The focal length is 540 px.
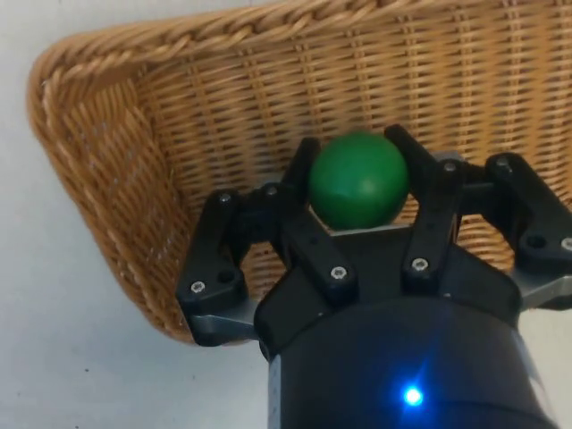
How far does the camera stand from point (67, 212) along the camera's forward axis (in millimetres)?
339

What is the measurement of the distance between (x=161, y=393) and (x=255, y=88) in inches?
11.56

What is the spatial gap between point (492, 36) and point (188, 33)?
0.477 ft

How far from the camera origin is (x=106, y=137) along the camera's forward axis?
258mm

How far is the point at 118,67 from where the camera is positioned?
0.711 feet

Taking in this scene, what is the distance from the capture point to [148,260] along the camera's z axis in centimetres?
29.4

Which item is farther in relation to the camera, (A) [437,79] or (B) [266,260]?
(B) [266,260]

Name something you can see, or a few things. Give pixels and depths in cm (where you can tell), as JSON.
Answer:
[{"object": "basket", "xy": [117, 179], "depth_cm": 26.7}, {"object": "ball", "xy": [357, 179]}]

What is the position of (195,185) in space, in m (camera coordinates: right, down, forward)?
(-0.052, -0.022, 0.307)

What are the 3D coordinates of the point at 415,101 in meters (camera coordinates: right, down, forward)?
(0.065, -0.063, 0.279)

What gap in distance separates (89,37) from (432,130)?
17.4 centimetres

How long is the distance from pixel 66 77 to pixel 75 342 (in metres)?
0.260

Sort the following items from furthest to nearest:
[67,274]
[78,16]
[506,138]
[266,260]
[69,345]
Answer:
1. [69,345]
2. [67,274]
3. [266,260]
4. [506,138]
5. [78,16]

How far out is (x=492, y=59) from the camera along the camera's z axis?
26.7cm

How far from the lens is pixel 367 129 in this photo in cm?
28.9

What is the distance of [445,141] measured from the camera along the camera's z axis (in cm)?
29.5

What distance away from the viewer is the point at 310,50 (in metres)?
0.262

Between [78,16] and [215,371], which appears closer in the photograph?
[78,16]
